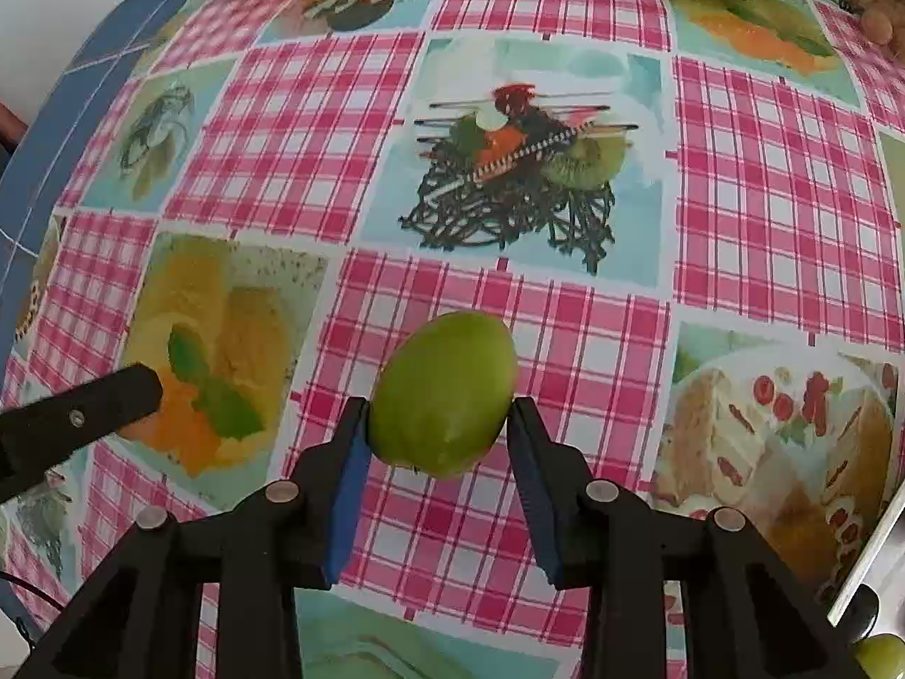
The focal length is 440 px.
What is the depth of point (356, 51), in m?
0.20
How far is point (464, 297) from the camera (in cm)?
15.3
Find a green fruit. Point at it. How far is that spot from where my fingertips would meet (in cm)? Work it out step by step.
Where the fingertips would meet: pixel (439, 417), depth ~ 12.9 cm
Green fruit: pixel (443, 391), depth ~ 10.7 cm
Forward = object depth - fingertip depth = 10.7 - 12.9 = -2.2 cm
Right of the fingertips ~ 0.1 cm
Down from the fingertips ~ -1.3 cm
Straight-line distance = sqrt(forward**2 + right**2 + down**2) = sqrt((-2.2)**2 + 0.1**2 + (-1.3)**2) = 2.6 cm
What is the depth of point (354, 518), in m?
0.09
